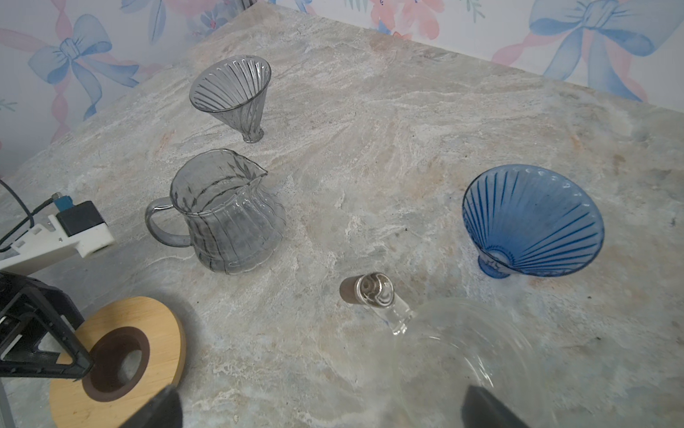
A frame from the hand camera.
(1) depth of the spot at (331, 29)
(Unit: inches) Roughly is fine. Don't use digits.
Solution: Twenty-four inches
(2) Is the spot at (292, 312) at a shallower depth than the spot at (9, 82)? Reply YES or NO.
Solution: YES
(3) How far is the spot at (263, 280) to the spot at (331, 29)? (Unit: inches) Roughly is fine. Don't use digits.
Solution: Twenty inches
(4) From this vantage point, how far off is the spot at (85, 421)? (Unit: inches) Roughly is fine. Don't use digits.
Solution: Nine inches
(5) Given the spot at (210, 289) and the spot at (200, 377), return the one farther from the camera.
Solution: The spot at (210, 289)
(6) Let me know the depth of the spot at (263, 280). (Unit: inches) Roughly is fine. Don't use digits.
Solution: Thirteen inches
